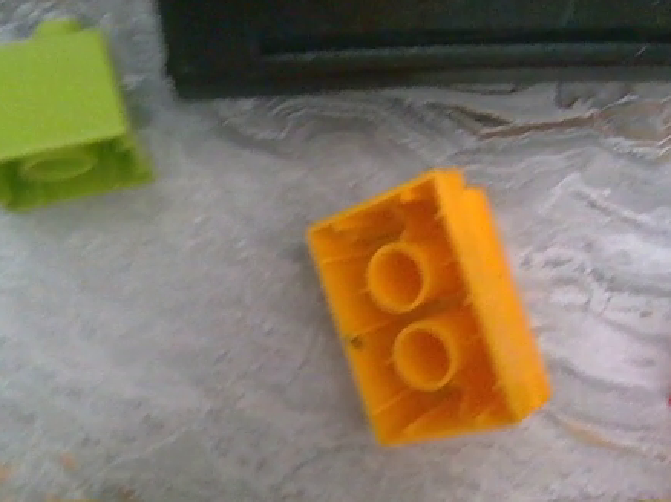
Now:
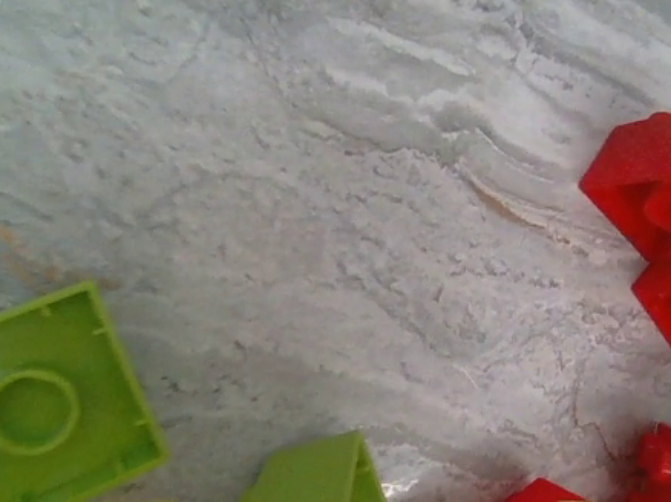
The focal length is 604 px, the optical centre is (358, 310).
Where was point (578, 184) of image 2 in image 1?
[668, 402]
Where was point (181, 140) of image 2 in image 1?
[301, 425]
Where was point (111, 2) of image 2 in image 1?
[244, 331]
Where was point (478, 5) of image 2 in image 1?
[548, 263]
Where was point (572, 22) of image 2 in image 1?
[642, 256]
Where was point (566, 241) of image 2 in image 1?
[662, 457]
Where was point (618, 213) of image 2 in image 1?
out of view
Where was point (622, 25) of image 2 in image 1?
out of view
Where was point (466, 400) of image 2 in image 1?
out of view
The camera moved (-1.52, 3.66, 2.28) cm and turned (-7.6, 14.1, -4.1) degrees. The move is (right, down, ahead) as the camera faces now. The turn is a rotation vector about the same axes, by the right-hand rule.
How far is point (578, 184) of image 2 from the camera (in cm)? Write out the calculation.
Match in image 1: (668, 402)
Lens distortion: small
Corrected for the turn = (668, 402) rotated by (7.6, -14.1, 4.1) degrees = (492, 331)
Shift in y = 331 − 184 = 147 px
Pixels from centre = 331 − 310 = 21 px
Depth = (focal length × move down − pixels from centre × move ahead) / shift = (604 × 3.66 − 21 × 2.28) / 147 = (2210.64 − 47.88) / 147 = 2162.76 / 147 = 14.7 cm
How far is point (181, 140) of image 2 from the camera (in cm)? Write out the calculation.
Match in image 1: (301, 425)
Lens distortion: small
Corrected for the turn = (301, 425) rotated by (7.6, -14.1, 4.1) degrees = (141, 337)
Shift in y = 337 − 140 = 197 px
Pixels from centre = 337 − 310 = 27 px
Depth = (focal length × move down − pixels from centre × move ahead) / shift = (604 × 3.66 − 27 × 2.28) / 197 = (2210.64 − 61.56) / 197 = 2149.08 / 197 = 10.9 cm
